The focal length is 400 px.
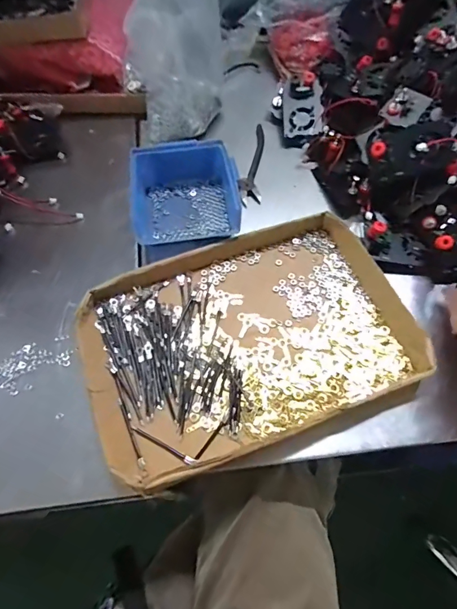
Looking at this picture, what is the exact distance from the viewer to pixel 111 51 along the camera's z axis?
0.59m

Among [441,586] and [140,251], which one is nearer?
[140,251]

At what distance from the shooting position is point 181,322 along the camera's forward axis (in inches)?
17.57

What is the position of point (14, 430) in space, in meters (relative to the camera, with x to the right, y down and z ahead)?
(-0.218, 0.129, 0.403)

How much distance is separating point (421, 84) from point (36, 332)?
0.57 meters

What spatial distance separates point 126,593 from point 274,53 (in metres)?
0.81

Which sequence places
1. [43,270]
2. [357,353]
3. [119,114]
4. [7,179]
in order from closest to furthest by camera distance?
[357,353] < [43,270] < [7,179] < [119,114]

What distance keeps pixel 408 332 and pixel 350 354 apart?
0.07m

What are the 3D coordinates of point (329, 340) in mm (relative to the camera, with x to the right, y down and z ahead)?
(112, 40, 438)

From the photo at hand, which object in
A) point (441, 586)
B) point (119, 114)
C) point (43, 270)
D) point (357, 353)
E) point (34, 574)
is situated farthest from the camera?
point (441, 586)

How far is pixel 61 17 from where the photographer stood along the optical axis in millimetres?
528

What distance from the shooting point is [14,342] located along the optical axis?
0.44m

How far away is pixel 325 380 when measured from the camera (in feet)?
1.36

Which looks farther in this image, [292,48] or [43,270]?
[292,48]

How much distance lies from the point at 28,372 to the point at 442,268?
0.48m

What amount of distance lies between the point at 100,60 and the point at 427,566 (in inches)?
49.54

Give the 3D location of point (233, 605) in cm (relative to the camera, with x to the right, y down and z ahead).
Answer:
(0.5, 30.2, 39.6)

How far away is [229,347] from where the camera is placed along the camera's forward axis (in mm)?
434

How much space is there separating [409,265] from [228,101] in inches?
15.28

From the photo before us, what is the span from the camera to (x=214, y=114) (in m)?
0.61

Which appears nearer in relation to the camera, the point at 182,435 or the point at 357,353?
the point at 182,435

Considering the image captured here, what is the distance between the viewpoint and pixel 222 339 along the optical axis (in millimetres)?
440

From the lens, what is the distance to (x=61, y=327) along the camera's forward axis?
17.79 inches
